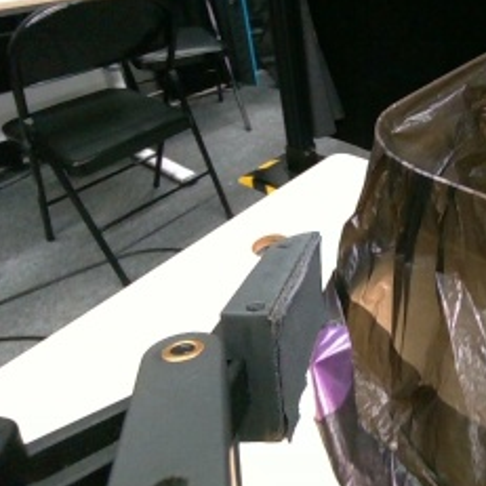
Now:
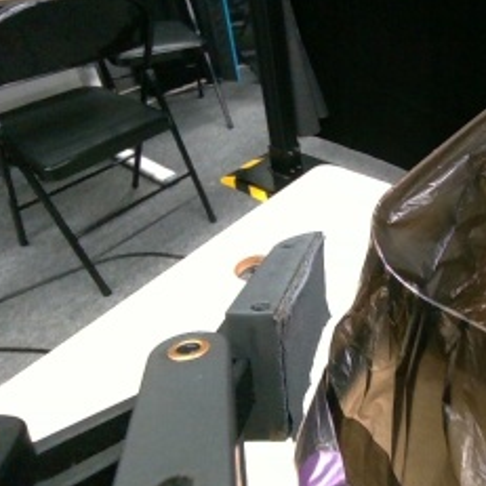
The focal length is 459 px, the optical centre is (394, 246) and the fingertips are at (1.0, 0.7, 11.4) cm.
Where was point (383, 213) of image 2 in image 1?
[387, 122]
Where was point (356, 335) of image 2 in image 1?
[362, 228]
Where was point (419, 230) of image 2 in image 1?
[420, 145]
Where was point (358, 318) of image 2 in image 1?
[365, 211]
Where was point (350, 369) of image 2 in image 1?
[356, 259]
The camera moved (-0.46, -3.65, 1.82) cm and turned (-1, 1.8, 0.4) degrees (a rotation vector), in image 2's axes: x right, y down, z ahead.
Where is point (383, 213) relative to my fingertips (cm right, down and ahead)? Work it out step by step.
In image 1: (387, 122)
Lens distortion: small
Without the rotation = (387, 122) rotated by (1, -1.8, -0.4) degrees = (372, 113)
Shift in y = 113 - 213 = -100 px
Pixels from centre = 113 - 246 = -133 px
Depth = (focal length × move down - pixels from centre × move ahead) / shift = (459 × (-3.65) - (-133) × 1.82) / (-100) = (-1675.35 - (-242.06)) / (-100) = -1433.29 / (-100) = 14.3 cm
Right of the camera = (x - centre x) × depth / focal length = (383 - 394) × 14.3 / 459 = -0.3 cm
Down from the camera = (y - centre y) × depth / focal length = (213 - 246) × 14.3 / 459 = -1.0 cm
From the fingertips = (right, down, depth) - fingertips = (-0.3, -1.0, 14.3) - (1.0, 0.7, 11.4) = (-1.3, -1.7, 2.9) cm
Would closing now pinch that exact spot? no
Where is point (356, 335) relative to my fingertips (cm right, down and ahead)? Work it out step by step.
In image 1: (362, 228)
Lens distortion: small
Without the rotation = (362, 228) rotated by (1, -1.8, -0.4) degrees = (347, 220)
Shift in y = 220 - 335 = -115 px
Pixels from centre = 220 - 246 = -26 px
Depth = (focal length × move down - pixels from centre × move ahead) / shift = (459 × (-3.65) - (-26) × 1.82) / (-115) = (-1675.35 - (-47.32)) / (-115) = -1628.03 / (-115) = 14.2 cm
Right of the camera = (x - centre x) × depth / focal length = (356 - 394) × 14.2 / 459 = -1.2 cm
Down from the camera = (y - centre y) × depth / focal length = (335 - 246) × 14.2 / 459 = 2.8 cm
From the fingertips = (right, down, depth) - fingertips = (-1.2, 2.8, 14.2) - (1.0, 0.7, 11.4) = (-2.2, 2.1, 2.8) cm
Would closing now pinch that exact spot? no
